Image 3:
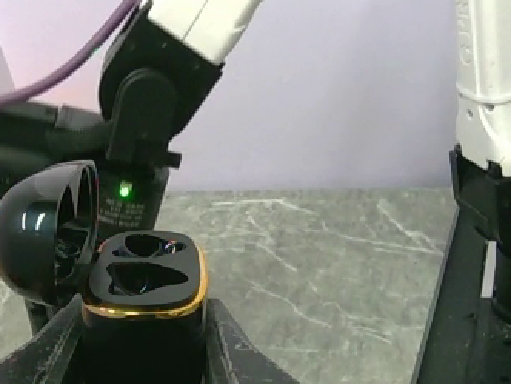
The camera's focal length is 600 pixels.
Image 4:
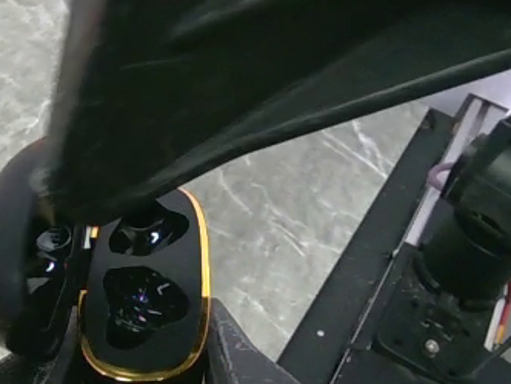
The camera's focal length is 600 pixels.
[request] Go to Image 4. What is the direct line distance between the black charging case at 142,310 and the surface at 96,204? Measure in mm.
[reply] I get 22 mm.
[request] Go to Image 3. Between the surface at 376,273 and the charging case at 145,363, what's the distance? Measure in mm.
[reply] I'd say 527 mm.
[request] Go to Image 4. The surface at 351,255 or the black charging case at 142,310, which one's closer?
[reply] The black charging case at 142,310 is nearer the lens.
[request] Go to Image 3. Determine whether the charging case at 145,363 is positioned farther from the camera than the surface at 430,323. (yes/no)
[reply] No.
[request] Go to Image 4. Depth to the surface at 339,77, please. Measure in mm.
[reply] Maybe 96 mm.
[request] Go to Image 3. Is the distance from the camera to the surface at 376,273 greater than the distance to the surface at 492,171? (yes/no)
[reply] Yes.
